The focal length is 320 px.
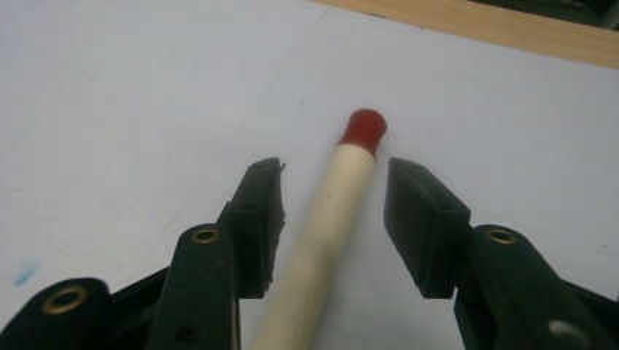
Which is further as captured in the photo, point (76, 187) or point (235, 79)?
point (235, 79)

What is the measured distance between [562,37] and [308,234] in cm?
29.9

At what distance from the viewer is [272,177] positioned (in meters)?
0.093

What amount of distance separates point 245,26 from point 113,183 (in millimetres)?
158

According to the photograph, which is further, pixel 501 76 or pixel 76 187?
pixel 501 76

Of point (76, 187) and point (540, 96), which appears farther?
point (540, 96)

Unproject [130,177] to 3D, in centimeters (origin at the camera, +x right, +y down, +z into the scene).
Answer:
(-9.9, 0.1, 17.6)

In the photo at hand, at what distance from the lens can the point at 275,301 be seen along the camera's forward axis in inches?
4.97

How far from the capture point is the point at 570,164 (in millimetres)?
179

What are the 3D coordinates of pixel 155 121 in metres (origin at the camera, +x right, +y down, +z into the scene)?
(-0.096, -0.034, 0.199)

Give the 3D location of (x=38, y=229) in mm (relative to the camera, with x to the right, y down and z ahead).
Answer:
(-137, 27, 159)

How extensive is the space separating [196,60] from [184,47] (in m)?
0.020

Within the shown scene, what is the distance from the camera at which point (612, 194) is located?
0.553 ft

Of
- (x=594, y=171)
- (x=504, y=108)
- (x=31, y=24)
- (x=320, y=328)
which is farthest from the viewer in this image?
(x=31, y=24)

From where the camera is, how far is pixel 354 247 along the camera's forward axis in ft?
0.505

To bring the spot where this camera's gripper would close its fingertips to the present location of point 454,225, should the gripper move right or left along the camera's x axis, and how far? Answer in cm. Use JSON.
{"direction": "right", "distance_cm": 2.6}

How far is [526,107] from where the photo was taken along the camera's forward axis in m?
0.204

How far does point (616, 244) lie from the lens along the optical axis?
0.503 ft

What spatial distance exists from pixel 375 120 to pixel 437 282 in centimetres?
10.5

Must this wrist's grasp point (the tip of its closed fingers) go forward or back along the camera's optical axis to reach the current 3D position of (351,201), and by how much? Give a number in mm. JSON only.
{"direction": "forward", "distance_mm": 33}

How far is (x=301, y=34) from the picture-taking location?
24.8 cm

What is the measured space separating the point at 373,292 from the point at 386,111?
113mm

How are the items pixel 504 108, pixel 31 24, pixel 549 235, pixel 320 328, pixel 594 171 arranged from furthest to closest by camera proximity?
pixel 31 24 → pixel 504 108 → pixel 594 171 → pixel 549 235 → pixel 320 328

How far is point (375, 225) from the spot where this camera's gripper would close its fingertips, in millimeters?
56

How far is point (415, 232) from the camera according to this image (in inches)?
3.33

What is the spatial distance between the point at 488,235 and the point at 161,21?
0.285 m

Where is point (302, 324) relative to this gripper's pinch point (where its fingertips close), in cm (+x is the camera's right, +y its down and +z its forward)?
(-1.1, 4.8, 0.8)
